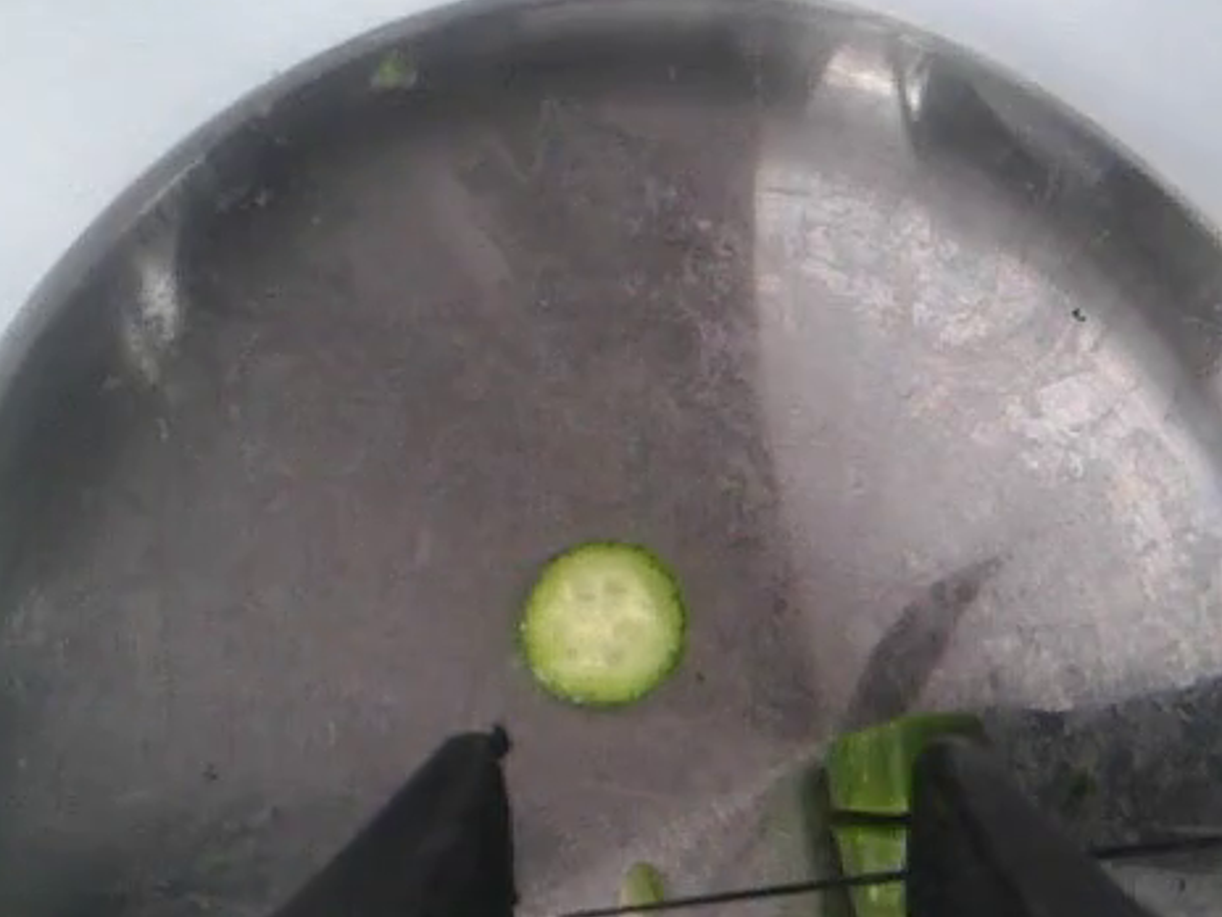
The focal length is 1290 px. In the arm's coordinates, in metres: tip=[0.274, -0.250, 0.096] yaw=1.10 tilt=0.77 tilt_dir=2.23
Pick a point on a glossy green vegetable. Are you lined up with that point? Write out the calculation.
Glossy green vegetable: at (867, 765)
Going straight down, the gripper lands at: (517, 857)
Gap right in the image: about 0.052 m
Gap up in the image: about 0.014 m
Image right, in the arm's axes = (cos(yaw), sin(yaw)) = (cos(1.10), sin(1.10)) = (0.454, 0.891)
Image up, in the arm's axes = (-sin(yaw), cos(yaw)) = (-0.891, 0.454)
Move = gap right * image right + gap up * image up = 0.052 * (0.454, 0.891) + 0.014 * (-0.891, 0.454) = (0.011, 0.053) m
New position = tip + move = (0.274, -0.250) + (0.011, 0.053) = (0.285, -0.197) m
Distance to move = sqrt(0.011^2 + 0.053^2) = 0.054 m
Lined up (within 0.02 m)? 0.054 >= 0.02, so no
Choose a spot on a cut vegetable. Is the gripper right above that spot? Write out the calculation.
Cut vegetable: at (604, 610)
Going straight down, the gripper lands at: (517, 857)
Gap right in the image: about 0.007 m
Gap up in the image: about 0.033 m
Image right, in the arm's axes = (cos(yaw), sin(yaw)) = (cos(1.10), sin(1.10)) = (0.454, 0.891)
Image up, in the arm's axes = (-sin(yaw), cos(yaw)) = (-0.891, 0.454)
Move = gap right * image right + gap up * image up = 0.007 * (0.454, 0.891) + 0.033 * (-0.891, 0.454) = (-0.026, 0.021) m
New position = tip + move = (0.274, -0.250) + (-0.026, 0.021) = (0.248, -0.229) m
Distance to move = sqrt((-0.026)^2 + 0.021^2) = 0.033 m
Lined up (within 0.02 m)? 0.033 >= 0.02, so no
